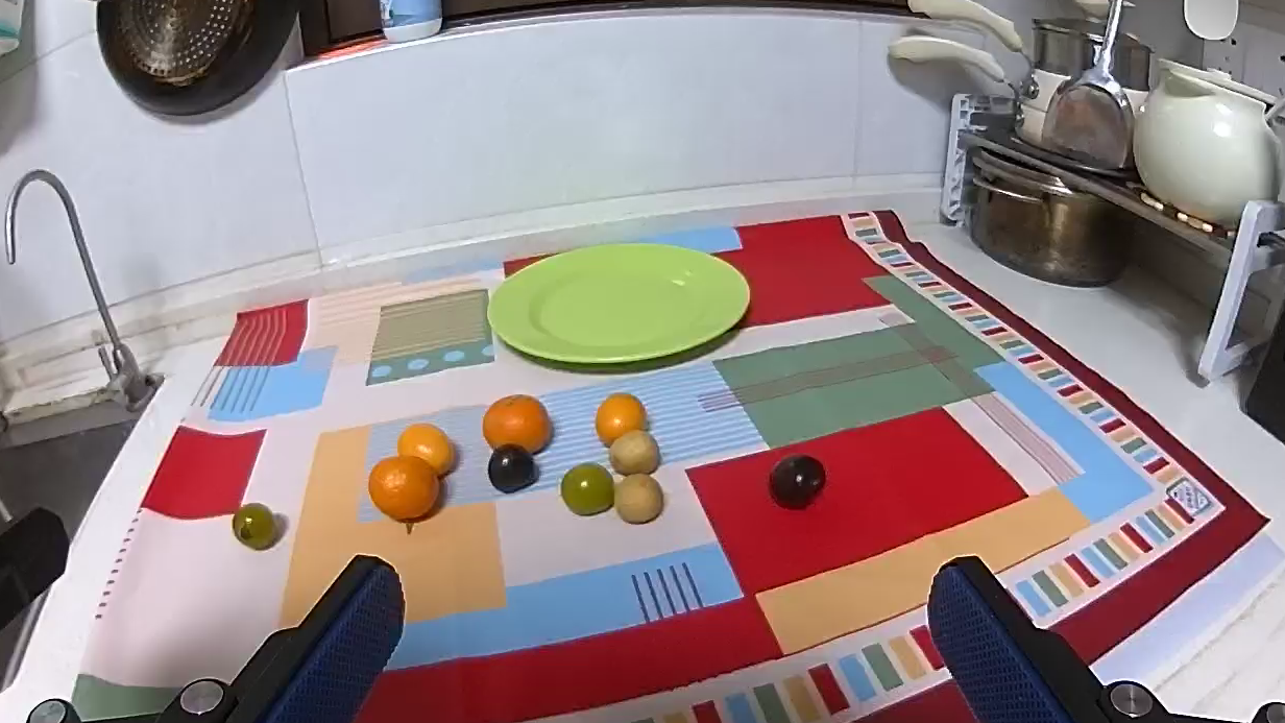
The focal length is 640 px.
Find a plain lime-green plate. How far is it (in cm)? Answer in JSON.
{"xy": [601, 304], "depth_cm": 54.4}
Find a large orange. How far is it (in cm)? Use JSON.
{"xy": [404, 487], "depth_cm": 32.1}
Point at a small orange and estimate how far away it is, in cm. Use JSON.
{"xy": [519, 422], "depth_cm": 37.1}
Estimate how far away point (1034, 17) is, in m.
0.615
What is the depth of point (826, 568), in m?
0.303
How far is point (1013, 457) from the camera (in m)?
0.361
